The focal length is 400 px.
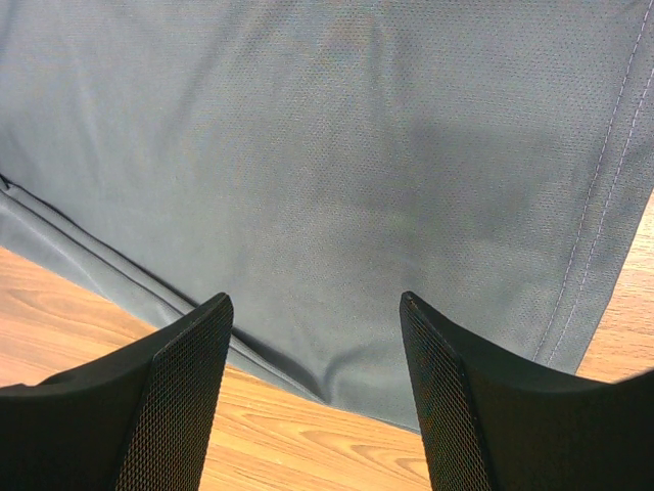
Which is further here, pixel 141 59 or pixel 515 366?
pixel 141 59

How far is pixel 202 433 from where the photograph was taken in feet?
0.373

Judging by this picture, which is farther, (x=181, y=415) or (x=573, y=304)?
(x=573, y=304)

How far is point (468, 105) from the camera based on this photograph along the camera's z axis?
151mm

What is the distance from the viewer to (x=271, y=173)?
0.631ft

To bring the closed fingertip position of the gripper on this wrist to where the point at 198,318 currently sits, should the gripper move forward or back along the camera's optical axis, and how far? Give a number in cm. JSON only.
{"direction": "back", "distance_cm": 3.3}

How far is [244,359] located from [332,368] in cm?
6.1

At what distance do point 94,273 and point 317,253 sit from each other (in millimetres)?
170

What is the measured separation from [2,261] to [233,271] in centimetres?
21.2

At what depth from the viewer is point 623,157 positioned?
0.462ft

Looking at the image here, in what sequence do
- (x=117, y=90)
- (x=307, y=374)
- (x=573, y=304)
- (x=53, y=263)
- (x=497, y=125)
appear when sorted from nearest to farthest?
1. (x=497, y=125)
2. (x=573, y=304)
3. (x=117, y=90)
4. (x=307, y=374)
5. (x=53, y=263)

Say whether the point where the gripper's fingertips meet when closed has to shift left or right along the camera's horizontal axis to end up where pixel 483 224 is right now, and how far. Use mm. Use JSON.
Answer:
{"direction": "right", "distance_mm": 71}

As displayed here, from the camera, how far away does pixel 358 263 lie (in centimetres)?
19.8

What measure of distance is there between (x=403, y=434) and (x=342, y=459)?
0.057 metres

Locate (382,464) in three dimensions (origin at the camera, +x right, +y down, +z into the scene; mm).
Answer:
(34, 141, 260)

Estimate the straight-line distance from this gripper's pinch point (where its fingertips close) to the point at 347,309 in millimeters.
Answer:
67

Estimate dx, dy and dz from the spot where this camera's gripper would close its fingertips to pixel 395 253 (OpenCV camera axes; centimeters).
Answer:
(3.7, -1.7, 3.9)

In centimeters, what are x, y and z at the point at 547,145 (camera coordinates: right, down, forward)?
(8.1, -3.8, 14.7)

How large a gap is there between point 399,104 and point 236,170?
3.37 inches

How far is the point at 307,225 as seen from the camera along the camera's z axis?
0.651 ft

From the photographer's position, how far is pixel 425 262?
0.185m

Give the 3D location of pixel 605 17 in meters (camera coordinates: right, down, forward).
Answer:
(0.088, -0.073, 0.126)

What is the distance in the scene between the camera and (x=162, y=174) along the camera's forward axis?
21.5cm

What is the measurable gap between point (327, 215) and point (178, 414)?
116 mm

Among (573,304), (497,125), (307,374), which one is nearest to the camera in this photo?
(497,125)

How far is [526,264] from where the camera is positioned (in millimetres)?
170

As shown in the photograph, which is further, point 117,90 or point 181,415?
point 117,90
